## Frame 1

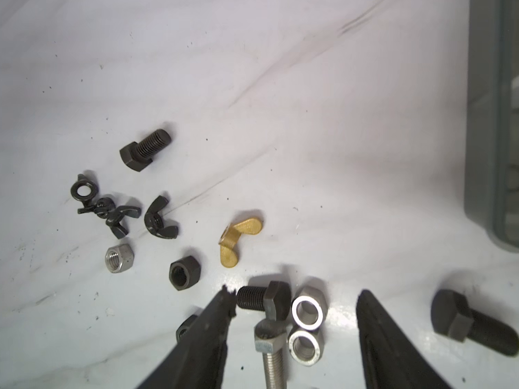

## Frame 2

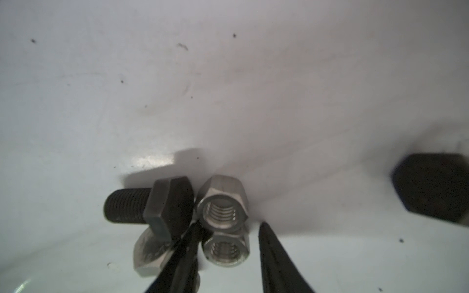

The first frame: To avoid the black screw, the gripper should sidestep left.
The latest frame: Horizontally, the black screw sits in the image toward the left.
